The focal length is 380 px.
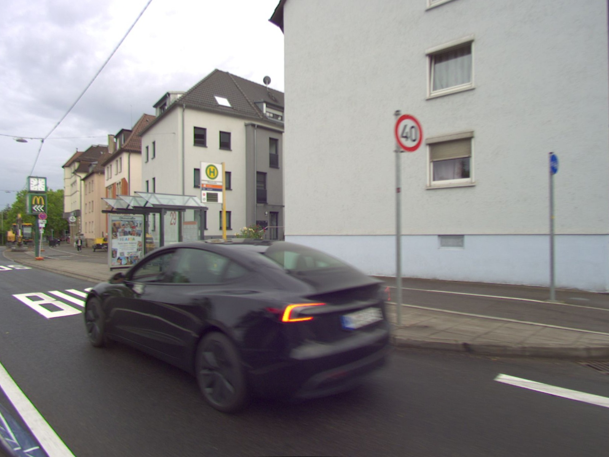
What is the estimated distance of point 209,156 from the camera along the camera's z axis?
26652 millimetres

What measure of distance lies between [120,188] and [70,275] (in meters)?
27.3

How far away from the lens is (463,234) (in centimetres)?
1065

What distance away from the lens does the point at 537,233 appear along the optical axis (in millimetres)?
9531

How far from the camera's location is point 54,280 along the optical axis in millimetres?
13441

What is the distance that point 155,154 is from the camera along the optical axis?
1165 inches

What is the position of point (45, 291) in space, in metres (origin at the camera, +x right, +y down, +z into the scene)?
(-7.26, 1.70, 10.59)

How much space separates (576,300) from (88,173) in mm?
61298

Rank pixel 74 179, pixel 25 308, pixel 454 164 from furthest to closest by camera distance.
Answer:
pixel 74 179
pixel 454 164
pixel 25 308

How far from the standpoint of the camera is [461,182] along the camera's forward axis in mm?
10766

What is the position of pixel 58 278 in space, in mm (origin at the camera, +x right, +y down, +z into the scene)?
(-9616, 1877, 14736)

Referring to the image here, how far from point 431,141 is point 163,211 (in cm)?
891

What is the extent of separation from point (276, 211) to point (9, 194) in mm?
38605

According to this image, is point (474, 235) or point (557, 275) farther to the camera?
point (474, 235)

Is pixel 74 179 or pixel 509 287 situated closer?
pixel 509 287

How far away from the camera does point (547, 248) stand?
9395mm

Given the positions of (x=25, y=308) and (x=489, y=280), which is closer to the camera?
(x=25, y=308)

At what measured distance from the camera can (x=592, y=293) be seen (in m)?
8.65

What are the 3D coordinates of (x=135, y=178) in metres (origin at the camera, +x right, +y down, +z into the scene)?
(-16.96, -4.90, 37.87)

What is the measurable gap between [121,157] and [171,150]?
1433cm

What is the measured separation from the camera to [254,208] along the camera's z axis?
92.0 ft

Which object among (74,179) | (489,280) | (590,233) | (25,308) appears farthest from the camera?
(74,179)

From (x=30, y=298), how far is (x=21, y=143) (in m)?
14.8
